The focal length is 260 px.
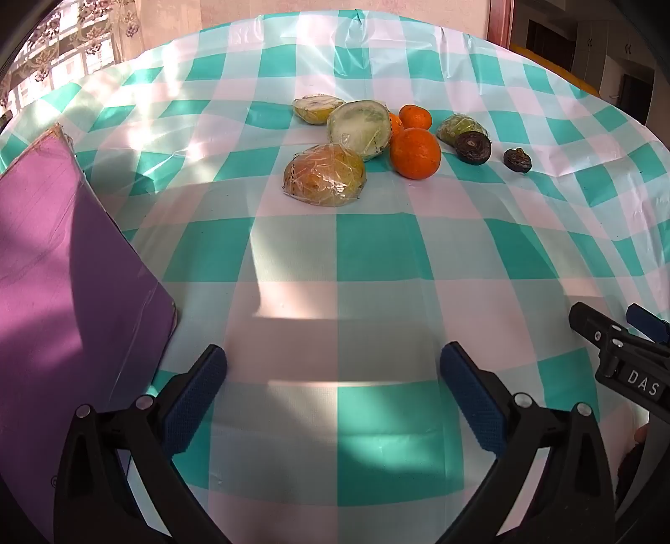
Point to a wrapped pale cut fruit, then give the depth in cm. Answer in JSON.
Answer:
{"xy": [358, 127], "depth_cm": 19.8}

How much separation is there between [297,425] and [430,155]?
0.664ft

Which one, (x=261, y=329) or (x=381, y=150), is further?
(x=381, y=150)

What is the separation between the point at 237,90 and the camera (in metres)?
0.276

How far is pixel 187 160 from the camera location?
0.782 ft

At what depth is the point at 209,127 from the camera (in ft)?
0.775

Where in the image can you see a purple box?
(63, 272)

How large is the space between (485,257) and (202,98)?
374mm

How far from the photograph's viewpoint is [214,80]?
0.269 metres

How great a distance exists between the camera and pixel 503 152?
0.259 meters

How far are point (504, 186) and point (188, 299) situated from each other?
0.289m

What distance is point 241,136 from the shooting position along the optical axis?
0.260 metres

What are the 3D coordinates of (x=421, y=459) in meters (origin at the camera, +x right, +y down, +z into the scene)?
(0.038, 0.080, 0.086)

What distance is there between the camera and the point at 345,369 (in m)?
0.114

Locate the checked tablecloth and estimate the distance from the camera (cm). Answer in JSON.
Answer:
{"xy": [377, 250], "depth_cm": 15.6}

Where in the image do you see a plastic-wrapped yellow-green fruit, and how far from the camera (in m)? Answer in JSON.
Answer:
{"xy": [324, 175], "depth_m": 0.166}

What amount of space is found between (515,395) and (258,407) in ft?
0.340

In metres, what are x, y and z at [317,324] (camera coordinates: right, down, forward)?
(-0.009, 0.025, 0.127)

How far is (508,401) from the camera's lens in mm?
62

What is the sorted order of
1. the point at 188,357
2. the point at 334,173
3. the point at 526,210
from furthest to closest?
the point at 526,210 → the point at 334,173 → the point at 188,357

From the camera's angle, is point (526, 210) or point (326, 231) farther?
point (526, 210)
